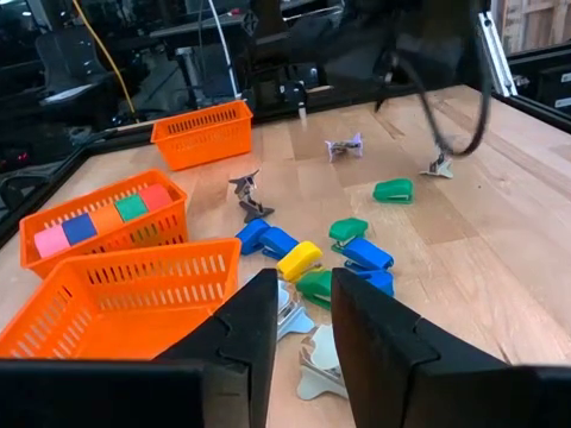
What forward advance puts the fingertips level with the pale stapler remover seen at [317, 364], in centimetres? approximately 7.4 centimetres
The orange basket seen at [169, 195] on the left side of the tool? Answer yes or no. yes
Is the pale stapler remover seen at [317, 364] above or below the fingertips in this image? below
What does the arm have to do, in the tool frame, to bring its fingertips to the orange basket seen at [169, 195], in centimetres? left: 11.3 centimetres, down: 6.0 centimetres, forward: 29.1 centimetres
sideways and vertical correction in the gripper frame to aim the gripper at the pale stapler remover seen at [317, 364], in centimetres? right: 1.7 centimetres, down: 9.2 centimetres
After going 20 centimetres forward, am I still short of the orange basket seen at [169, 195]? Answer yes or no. yes
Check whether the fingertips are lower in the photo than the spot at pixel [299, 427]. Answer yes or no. no
